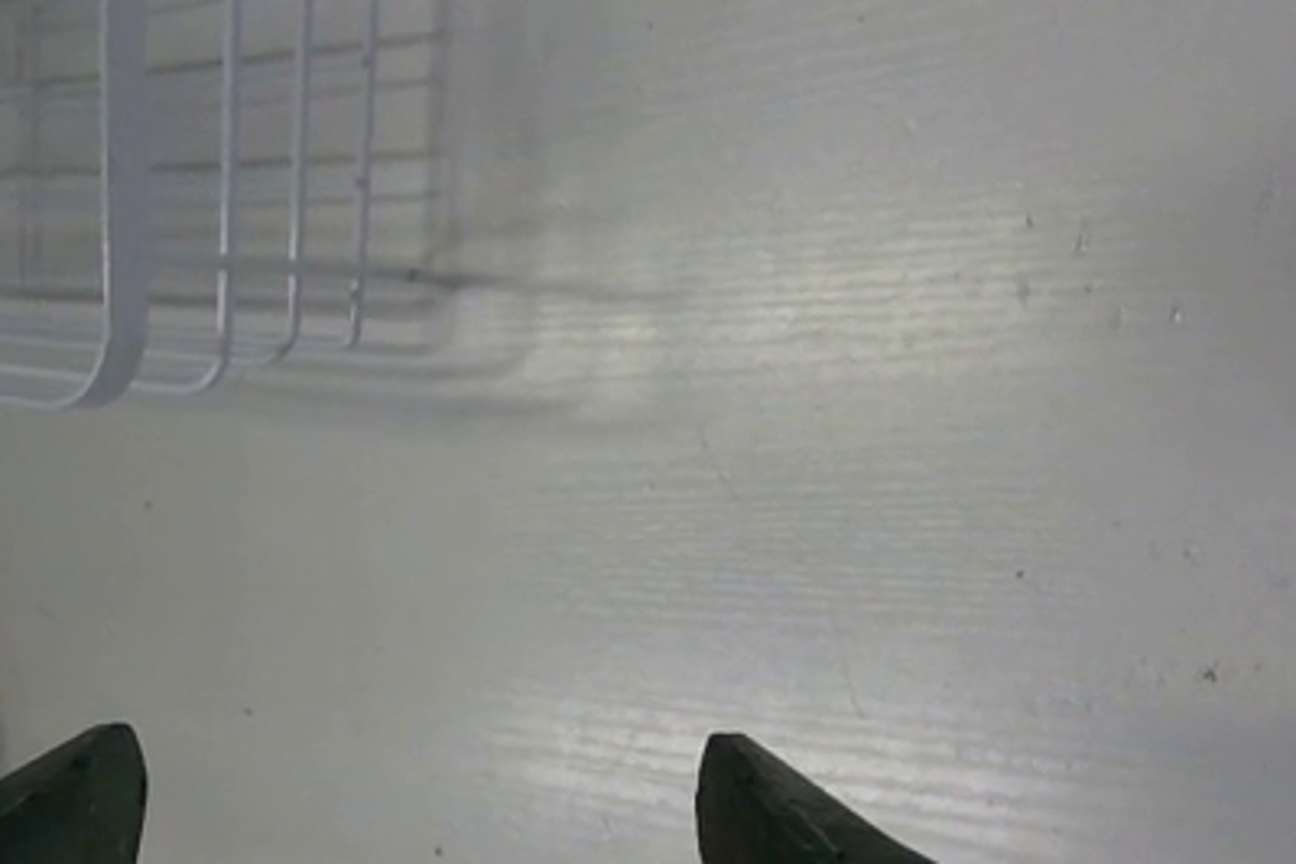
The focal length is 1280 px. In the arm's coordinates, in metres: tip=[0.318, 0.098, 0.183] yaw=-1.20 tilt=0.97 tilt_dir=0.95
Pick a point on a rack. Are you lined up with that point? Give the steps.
Rack: at (34, 151)
Going straight down, the gripper lands at: (929, 615)
Error right in the image: about -0.315 m
Error up in the image: about 0.142 m
Image right, in the arm's axes = (cos(yaw), sin(yaw)) = (cos(-1.20), sin(-1.20)) = (0.362, -0.932)
Image up, in the arm's axes = (-sin(yaw), cos(yaw)) = (0.932, 0.362)
Move = error right * image right + error up * image up = -0.315 * (0.362, -0.932) + 0.142 * (0.932, 0.362) = (0.018, 0.345) m
Target = tip + move = (0.318, 0.098) + (0.018, 0.345) = (0.336, 0.443) m
Distance to move = sqrt(0.018^2 + 0.345^2) = 0.345 m
Lined up (within 0.02 m)? 0.345 >= 0.02, so no
